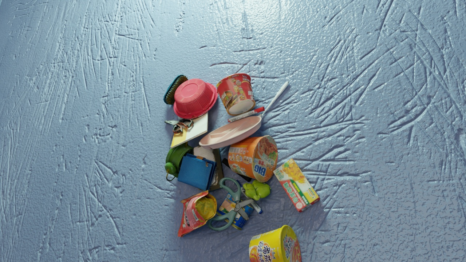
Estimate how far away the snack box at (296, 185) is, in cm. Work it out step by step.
Edges: (282, 164), (310, 206)
Actual size ≈ 15.8 cm
Size in the image = sqrt((310 - 282)^2 + (206 - 164)^2) = 50 px
Focal length ≈ 330 px
Depth = focal length * actual size / size in the image = 330 * 15.8 / 50 = 104.3 cm
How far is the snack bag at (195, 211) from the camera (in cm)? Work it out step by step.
Edges: (208, 191), (178, 236)
Actual size ≈ 18.0 cm
Size in the image = sqrt((208 - 178)^2 + (236 - 191)^2) = 54 px
Depth = focal length * actual size / size in the image = 330 * 18.0 / 54 = 110.0 cm
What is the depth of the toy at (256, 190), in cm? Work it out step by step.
Edges: (243, 188), (270, 188)
Actual size ≈ 8.7 cm
Size in the image = 270 - 243 = 27 px
Depth = focal length * actual size / size in the image = 330 * 8.7 / 27 = 106.3 cm
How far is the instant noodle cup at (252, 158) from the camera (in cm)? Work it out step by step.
Edges: (227, 158), (278, 158)
Actual size ≈ 16.5 cm
Size in the image = 278 - 227 = 51 px
Depth = focal length * actual size / size in the image = 330 * 16.5 / 51 = 106.8 cm
